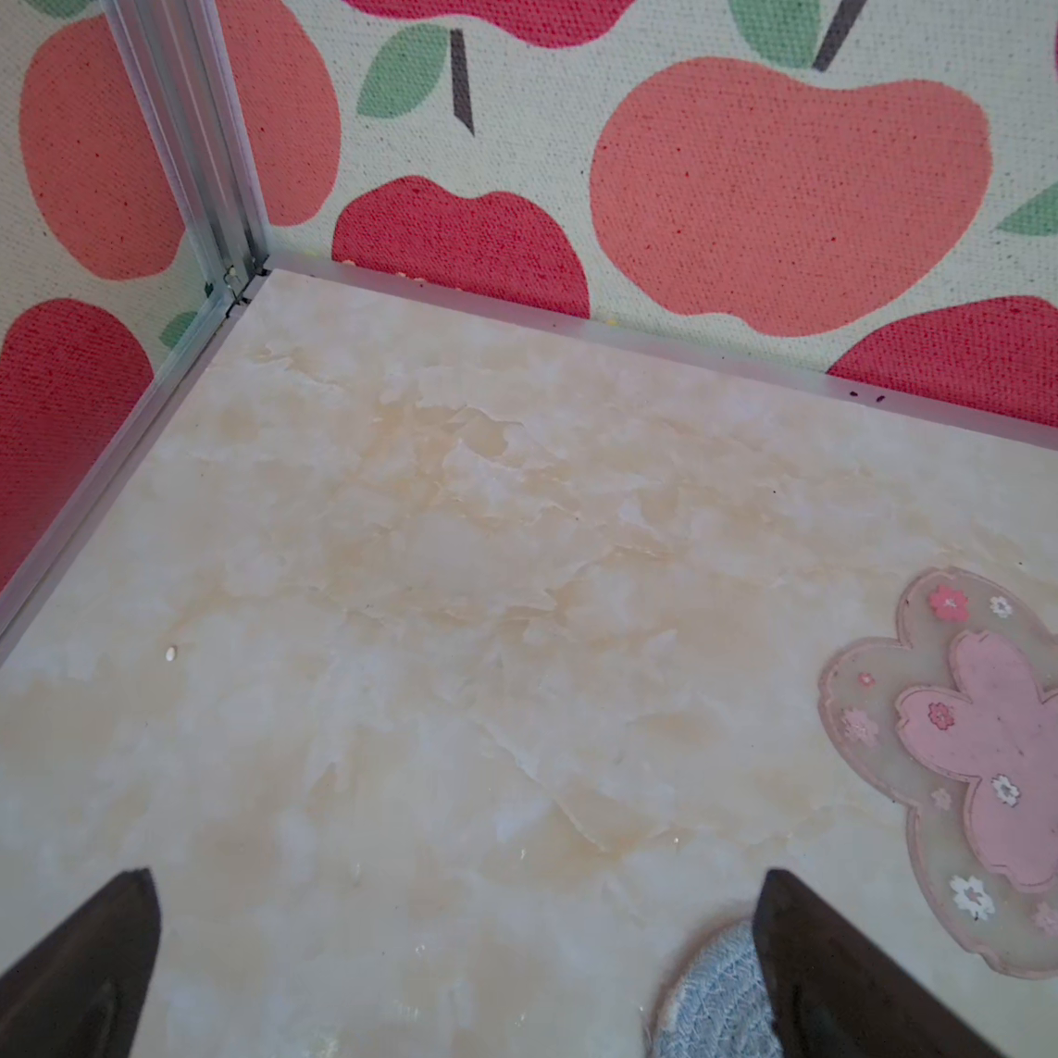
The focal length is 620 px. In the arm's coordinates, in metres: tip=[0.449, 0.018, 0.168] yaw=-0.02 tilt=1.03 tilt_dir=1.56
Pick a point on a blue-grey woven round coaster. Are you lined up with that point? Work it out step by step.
Blue-grey woven round coaster: at (717, 1051)
Going straight down, the gripper lands at: (460, 937)
Gap right in the image ~ 0.086 m
Gap up in the image ~ -0.032 m
Image right, in the arm's axes = (cos(yaw), sin(yaw)) = (cos(-0.02), sin(-0.02)) = (1.000, -0.020)
Image up, in the arm's axes = (-sin(yaw), cos(yaw)) = (0.020, 1.000)
Move = gap right * image right + gap up * image up = 0.086 * (1.000, -0.020) + (-0.032) * (0.020, 1.000) = (0.085, -0.034) m
Target = tip + move = (0.449, 0.018) + (0.085, -0.034) = (0.534, -0.016) m
Distance to move = sqrt(0.085**2 + (-0.034)**2) = 0.092 m
Lined up (within 0.02 m)? 0.092 >= 0.02, so no
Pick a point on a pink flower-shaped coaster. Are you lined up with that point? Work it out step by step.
Pink flower-shaped coaster: at (1032, 742)
Going straight down, the gripper lands at: (460, 937)
Gap right in the image ~ 0.240 m
Gap up in the image ~ 0.063 m
Image right, in the arm's axes = (cos(yaw), sin(yaw)) = (cos(-0.02), sin(-0.02)) = (1.000, -0.020)
Image up, in the arm's axes = (-sin(yaw), cos(yaw)) = (0.020, 1.000)
Move = gap right * image right + gap up * image up = 0.240 * (1.000, -0.020) + 0.063 * (0.020, 1.000) = (0.241, 0.058) m
Target = tip + move = (0.449, 0.018) + (0.241, 0.058) = (0.690, 0.076) m
Distance to move = sqrt(0.241**2 + 0.058**2) = 0.248 m
Lined up (within 0.02 m)? 0.248 >= 0.02, so no
